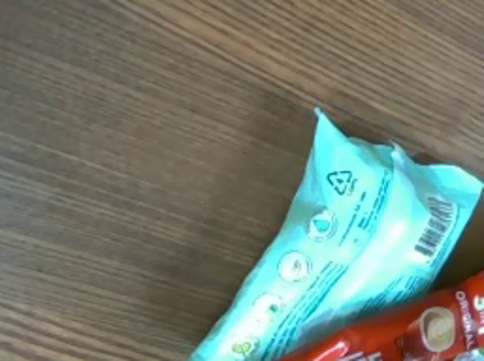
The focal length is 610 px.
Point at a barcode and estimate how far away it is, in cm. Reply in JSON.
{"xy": [441, 209], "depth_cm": 24.1}
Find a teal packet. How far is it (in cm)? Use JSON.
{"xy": [383, 209], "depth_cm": 22.6}
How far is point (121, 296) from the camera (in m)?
0.248
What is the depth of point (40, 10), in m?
0.210
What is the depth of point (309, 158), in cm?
24.9
